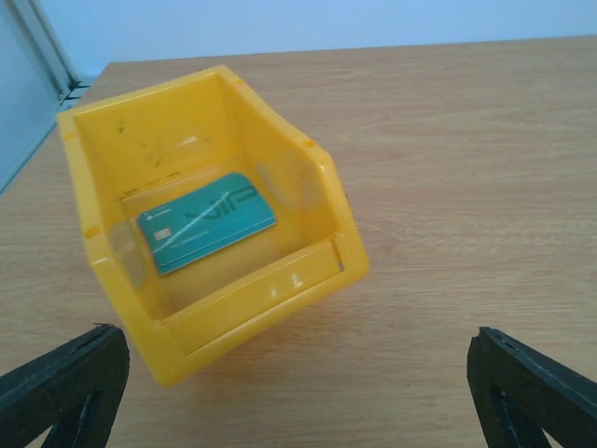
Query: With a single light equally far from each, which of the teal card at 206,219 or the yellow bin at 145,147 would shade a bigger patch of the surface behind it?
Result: The yellow bin
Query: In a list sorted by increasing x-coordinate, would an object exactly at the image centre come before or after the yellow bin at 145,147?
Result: After
